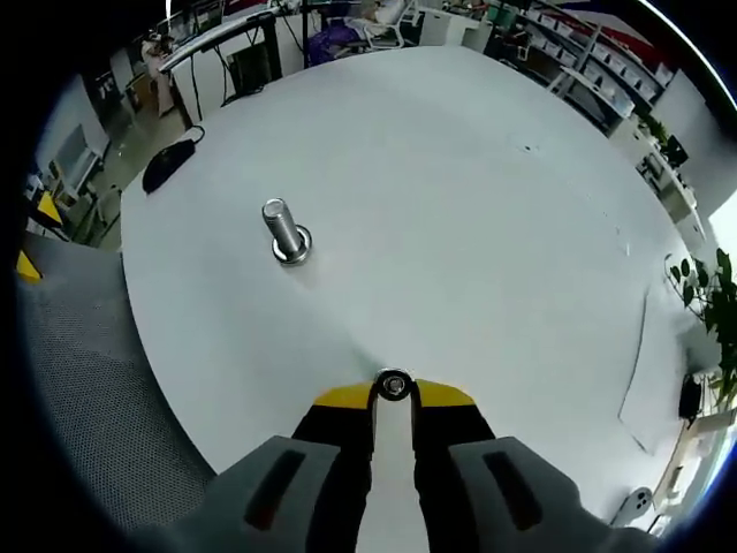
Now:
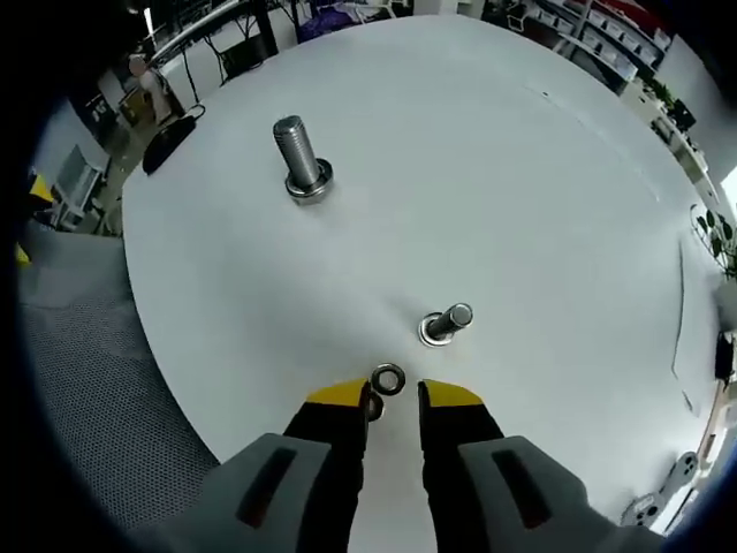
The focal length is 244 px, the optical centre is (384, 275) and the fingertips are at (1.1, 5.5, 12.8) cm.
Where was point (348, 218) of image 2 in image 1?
[324, 283]
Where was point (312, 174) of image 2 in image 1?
[295, 244]
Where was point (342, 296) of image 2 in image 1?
[316, 349]
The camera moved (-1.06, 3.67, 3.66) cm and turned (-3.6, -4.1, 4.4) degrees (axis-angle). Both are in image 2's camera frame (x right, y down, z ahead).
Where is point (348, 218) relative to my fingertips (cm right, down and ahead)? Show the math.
In image 1: (324, 283)
Lens distortion: small
Corrected for the turn = (324, 283) rotated by (3.6, 4.1, -4.4) degrees = (342, 272)
Parallax in y = 272 - 218 = 54 px
Pixels from centre = 272 - 275 = -3 px
Depth = (focal length · move down - pixels from centre · move ahead) / parallax = (244 · 3.67 - (-3) · 3.66) / 54 = (895.48 - (-10.98)) / 54 = 906.46 / 54 = 16.8 cm
Right of the camera ≈ -2.6 cm
Down from the camera ≈ -4.1 cm
Offset = (right, down, depth) - fingertips = (-2.6, -4.1, 16.8) - (1.1, 5.5, 12.8) = (-3.7, -9.6, 4.0) cm
Would the fingertips close on that exact spot? no
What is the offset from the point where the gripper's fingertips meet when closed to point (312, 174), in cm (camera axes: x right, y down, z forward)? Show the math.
In image 1: (295, 244)
Lens distortion: too large to triangulate
Depth ≈ 14.9 cm
Right of the camera ≈ -4.8 cm
Down from the camera ≈ -6.8 cm
Offset = (right, down, depth) - fingertips = (-4.8, -6.8, 14.9) - (1.1, 5.5, 12.8) = (-5.9, -12.3, 2.1) cm
Would the fingertips close on that exact spot? no
